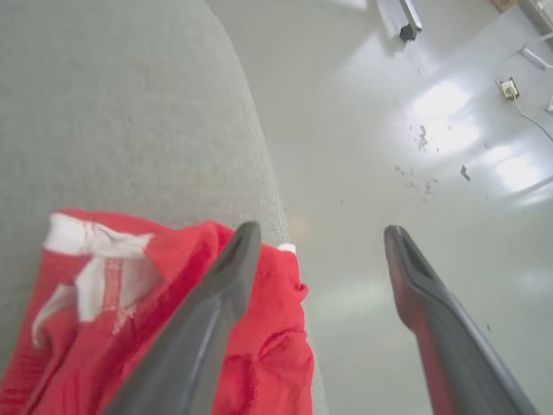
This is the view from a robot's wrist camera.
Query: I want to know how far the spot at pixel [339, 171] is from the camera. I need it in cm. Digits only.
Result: 86.6
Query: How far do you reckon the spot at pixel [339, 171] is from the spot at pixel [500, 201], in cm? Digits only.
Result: 78.2
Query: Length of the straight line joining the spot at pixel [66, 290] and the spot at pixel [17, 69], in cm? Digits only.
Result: 14.0
